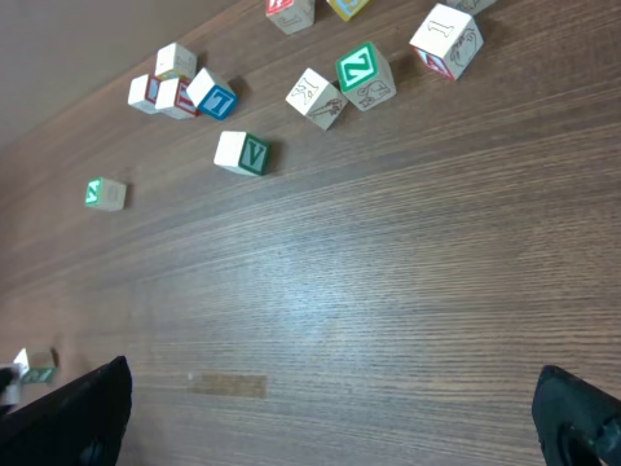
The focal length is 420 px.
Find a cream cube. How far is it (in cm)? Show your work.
Position in the image: (446, 40)
Opposite edges: (423, 22), (472, 57)
Apparent span = sqrt((472 - 423)**2 + (57 - 22)**2) = 60 px
Real span ~ 3.9 cm
Distance = focal length * real span / apparent span = 420 * 3.9 / 60 = 27.3 cm
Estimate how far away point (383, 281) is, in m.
0.282
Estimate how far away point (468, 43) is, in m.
0.265
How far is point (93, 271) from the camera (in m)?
0.481
